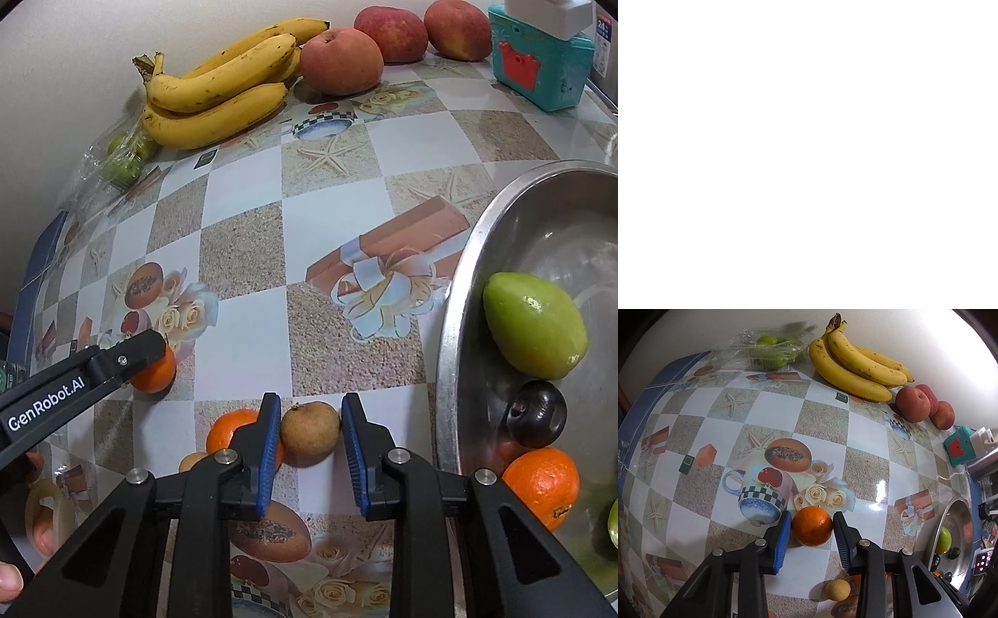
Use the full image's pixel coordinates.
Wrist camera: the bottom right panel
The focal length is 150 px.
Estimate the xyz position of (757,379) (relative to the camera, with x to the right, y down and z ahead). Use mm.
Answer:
(-89, -162, 194)

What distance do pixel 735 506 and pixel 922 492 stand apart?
26.5cm

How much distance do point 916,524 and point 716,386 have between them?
0.388 meters

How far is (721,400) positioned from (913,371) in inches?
16.82

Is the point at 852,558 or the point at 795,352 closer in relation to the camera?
the point at 852,558

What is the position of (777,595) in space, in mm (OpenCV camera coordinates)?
(-35, 127, 114)

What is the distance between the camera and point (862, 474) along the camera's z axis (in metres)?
0.172

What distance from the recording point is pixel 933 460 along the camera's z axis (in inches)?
8.31

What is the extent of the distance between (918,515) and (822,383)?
0.263 metres

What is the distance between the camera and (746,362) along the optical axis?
204 millimetres

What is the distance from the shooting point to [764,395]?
183 millimetres

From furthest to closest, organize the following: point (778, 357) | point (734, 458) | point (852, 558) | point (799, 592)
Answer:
point (778, 357), point (734, 458), point (799, 592), point (852, 558)

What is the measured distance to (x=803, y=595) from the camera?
0.119 metres

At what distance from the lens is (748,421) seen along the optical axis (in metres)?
0.167

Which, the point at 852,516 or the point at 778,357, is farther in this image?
the point at 778,357

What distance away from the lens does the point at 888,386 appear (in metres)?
0.200

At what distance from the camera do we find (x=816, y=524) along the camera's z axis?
11.4cm
